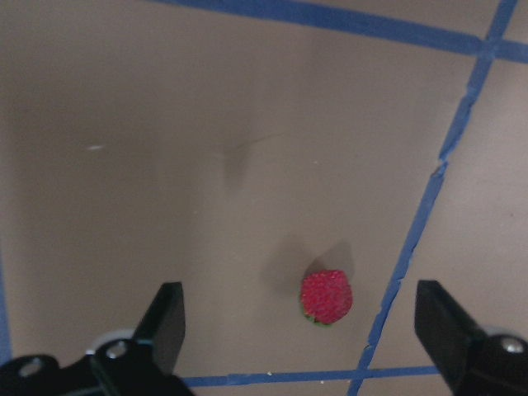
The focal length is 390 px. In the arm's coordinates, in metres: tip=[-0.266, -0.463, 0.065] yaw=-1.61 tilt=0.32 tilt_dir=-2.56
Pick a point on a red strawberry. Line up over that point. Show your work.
Red strawberry: pixel (325, 290)
Spot straight below the gripper: (270, 211)
Error right in the picture ≈ 0.028 m
Error up in the picture ≈ -0.044 m
Picture right, in the arm's axes = (cos(yaw), sin(yaw)) = (cos(-1.61), sin(-1.61)) = (-0.039, -0.999)
Picture up, in the arm's axes = (-sin(yaw), cos(yaw)) = (0.999, -0.039)
Move = error right × picture right + error up × picture up = 0.028 × (-0.039, -0.999) + (-0.044) × (0.999, -0.039) = (-0.045, -0.026) m
Goal = tip + move = (-0.266, -0.463) + (-0.045, -0.026) = (-0.311, -0.489) m
Length of the move = √((-0.045)² + (-0.026)²) = 0.052 m
Lined up before the move (within 0.02 m)? 0.052 ≥ 0.02, so no
